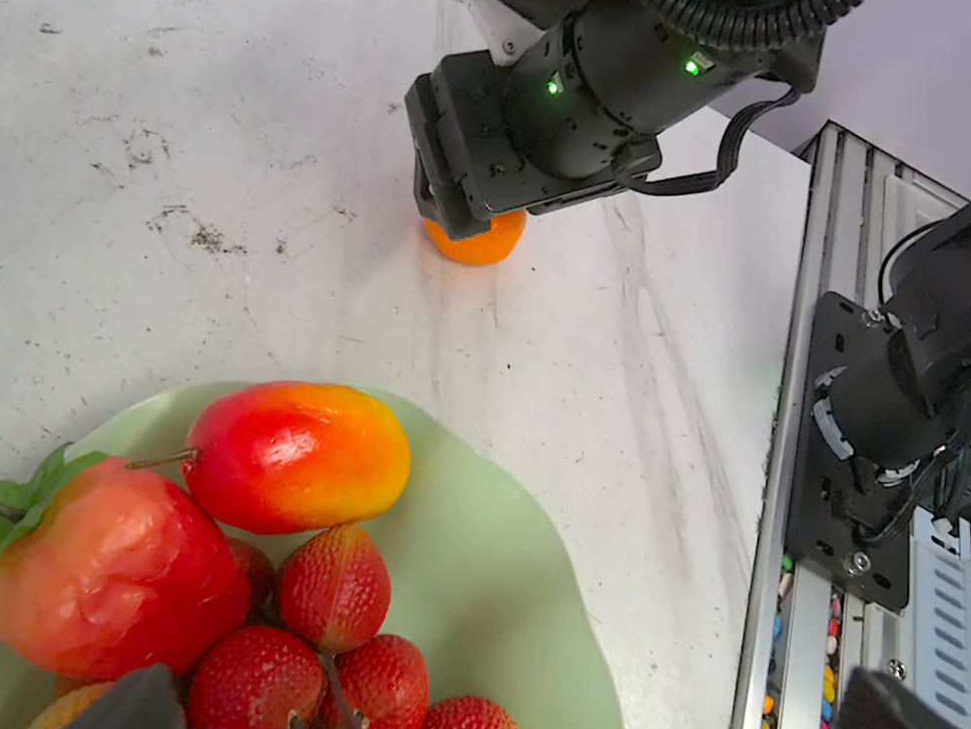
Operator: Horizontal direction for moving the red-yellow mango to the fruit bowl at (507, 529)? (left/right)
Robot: Right.
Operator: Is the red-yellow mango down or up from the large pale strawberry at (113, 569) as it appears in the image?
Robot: Up.
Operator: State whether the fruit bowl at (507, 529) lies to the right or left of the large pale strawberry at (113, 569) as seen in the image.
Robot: Right.
